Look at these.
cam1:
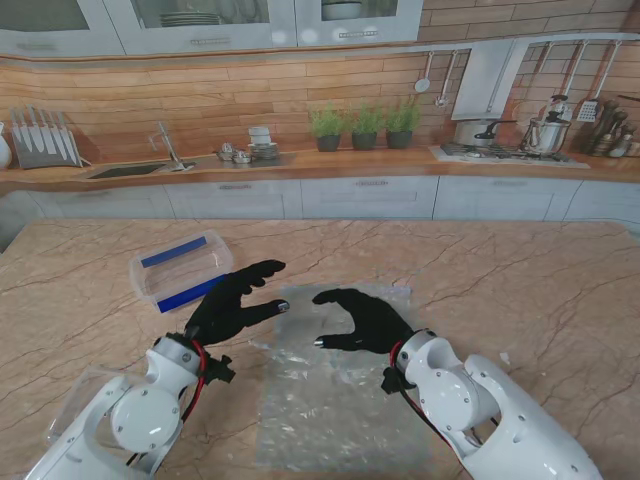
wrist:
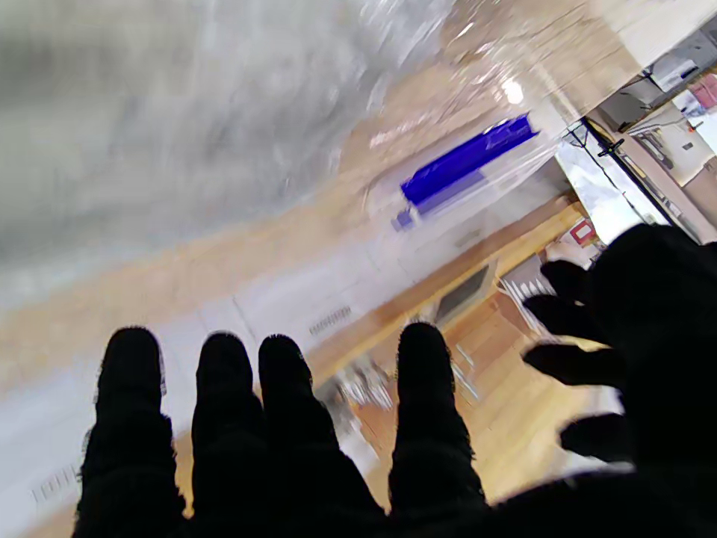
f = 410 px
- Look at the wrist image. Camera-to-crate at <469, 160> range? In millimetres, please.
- Around 437 mm
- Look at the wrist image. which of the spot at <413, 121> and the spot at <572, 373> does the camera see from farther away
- The spot at <413, 121>
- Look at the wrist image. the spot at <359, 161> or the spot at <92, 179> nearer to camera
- The spot at <92, 179>
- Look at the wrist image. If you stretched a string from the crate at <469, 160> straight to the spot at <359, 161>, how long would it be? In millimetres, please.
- Around 143 mm
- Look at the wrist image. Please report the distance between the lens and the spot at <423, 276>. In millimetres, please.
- Around 735 mm
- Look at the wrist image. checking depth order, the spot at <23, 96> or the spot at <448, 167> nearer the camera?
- The spot at <23, 96>
